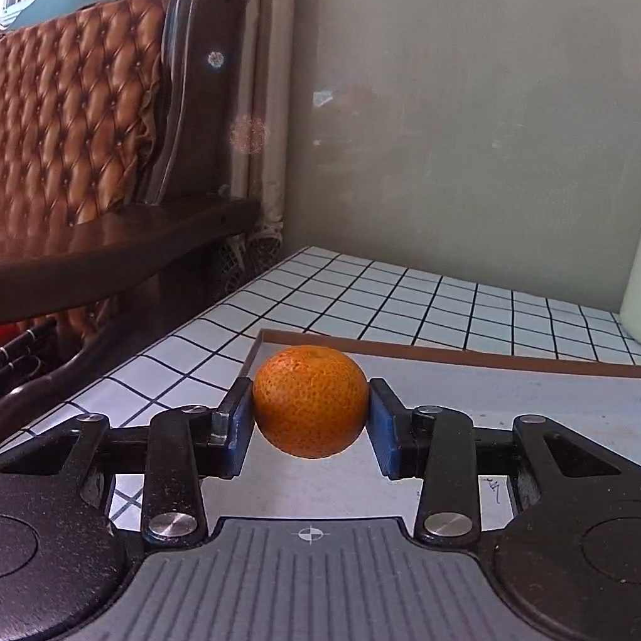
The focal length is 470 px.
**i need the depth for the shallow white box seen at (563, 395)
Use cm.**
31.2

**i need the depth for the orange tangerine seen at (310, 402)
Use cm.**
12.4

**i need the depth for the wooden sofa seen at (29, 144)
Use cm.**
59.0

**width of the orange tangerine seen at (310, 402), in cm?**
3.3

